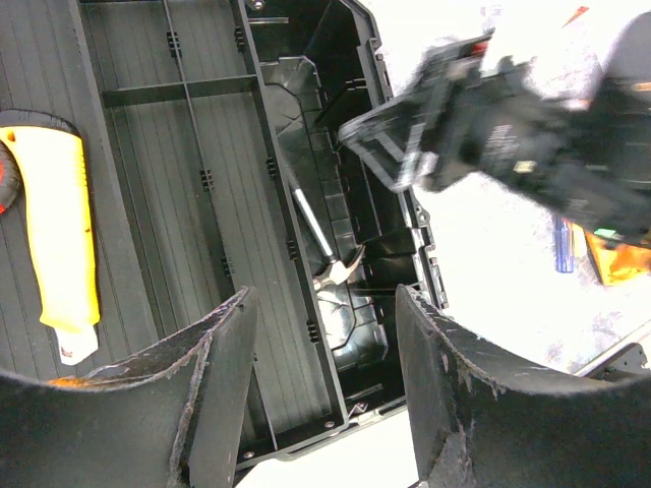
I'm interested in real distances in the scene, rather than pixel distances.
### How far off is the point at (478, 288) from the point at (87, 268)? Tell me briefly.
That's roughly 18.8 inches.

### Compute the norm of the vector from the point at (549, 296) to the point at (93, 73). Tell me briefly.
approx 24.4 inches

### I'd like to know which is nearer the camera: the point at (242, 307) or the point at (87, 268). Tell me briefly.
The point at (242, 307) sits closer.

